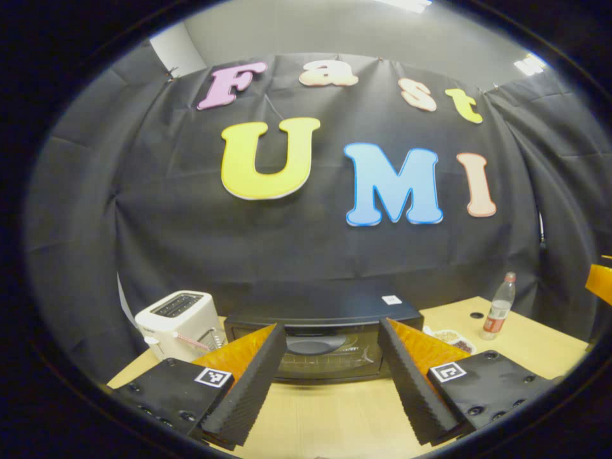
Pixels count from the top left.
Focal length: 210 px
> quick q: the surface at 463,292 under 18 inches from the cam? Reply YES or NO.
NO.
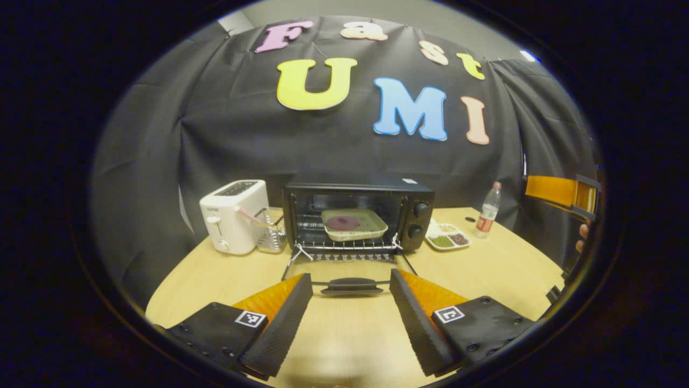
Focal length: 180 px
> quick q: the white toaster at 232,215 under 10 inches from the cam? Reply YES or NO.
NO.
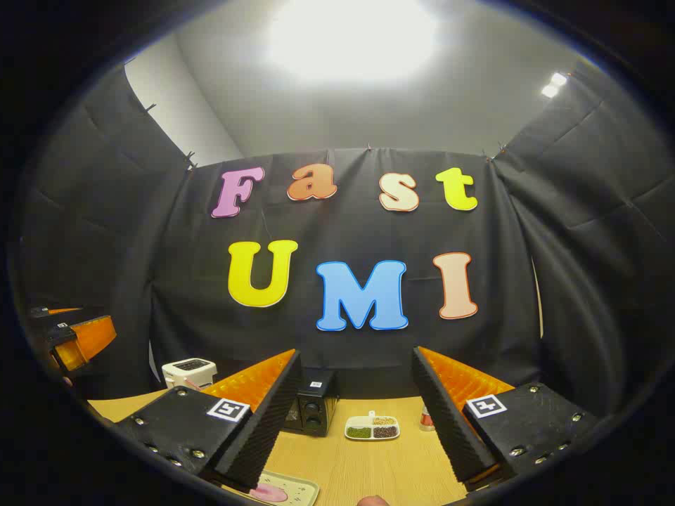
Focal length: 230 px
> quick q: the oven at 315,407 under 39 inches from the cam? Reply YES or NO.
YES.
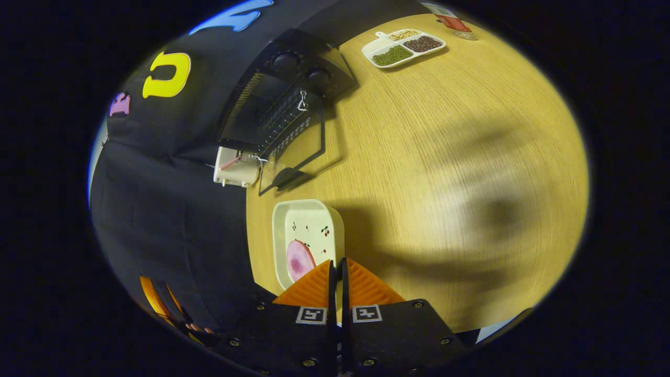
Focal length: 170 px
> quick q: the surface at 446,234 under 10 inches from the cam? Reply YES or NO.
YES.
